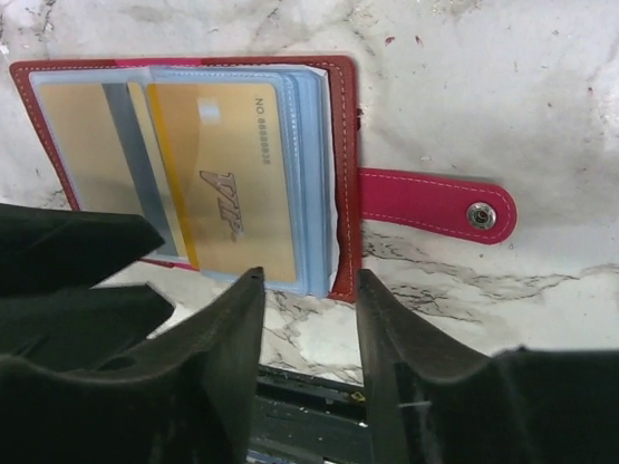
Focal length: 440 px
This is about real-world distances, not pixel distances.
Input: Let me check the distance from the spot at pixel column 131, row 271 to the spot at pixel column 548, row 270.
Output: 21.4 centimeters
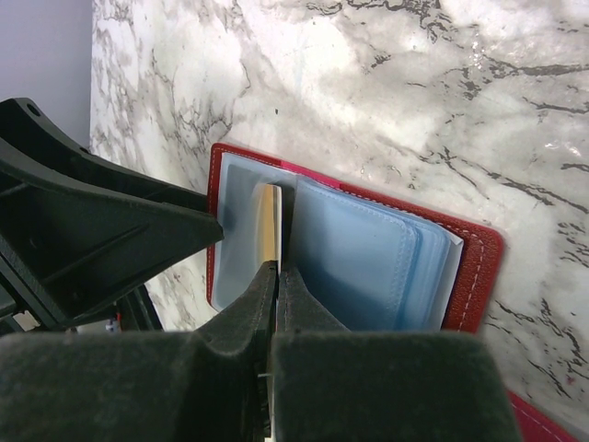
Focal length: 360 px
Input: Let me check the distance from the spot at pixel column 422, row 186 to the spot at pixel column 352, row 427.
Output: 9.6 centimeters
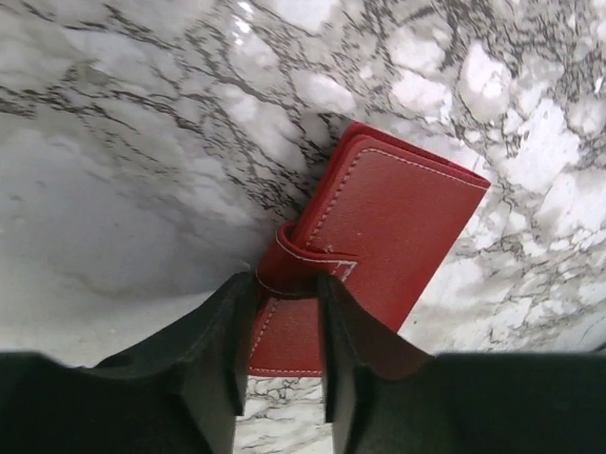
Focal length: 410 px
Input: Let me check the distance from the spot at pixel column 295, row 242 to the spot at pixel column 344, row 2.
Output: 7.5 centimeters
